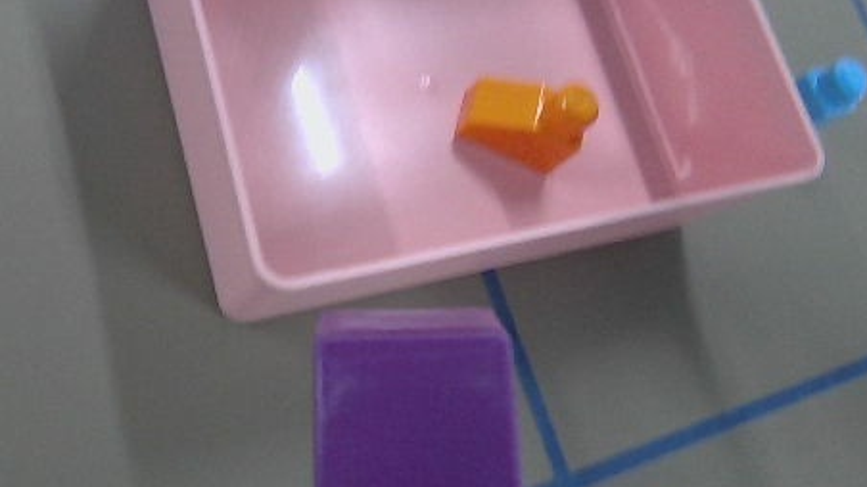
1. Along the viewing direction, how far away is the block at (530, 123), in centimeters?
around 49.8 centimeters
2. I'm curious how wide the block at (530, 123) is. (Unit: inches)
around 1.9 inches
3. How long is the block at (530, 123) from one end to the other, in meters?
around 0.070 meters
